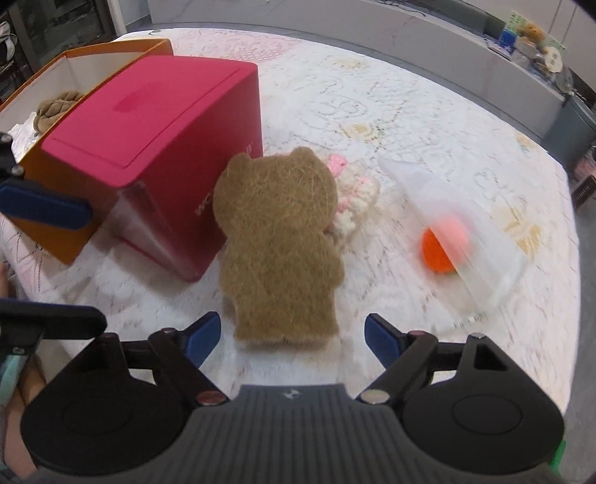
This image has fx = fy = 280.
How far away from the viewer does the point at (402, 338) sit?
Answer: around 9.4 centimetres
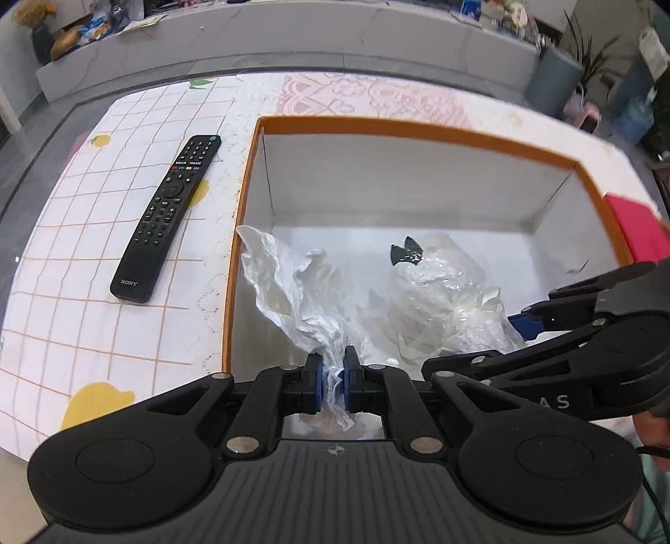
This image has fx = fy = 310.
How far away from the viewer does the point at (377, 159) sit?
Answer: around 23.5 centimetres
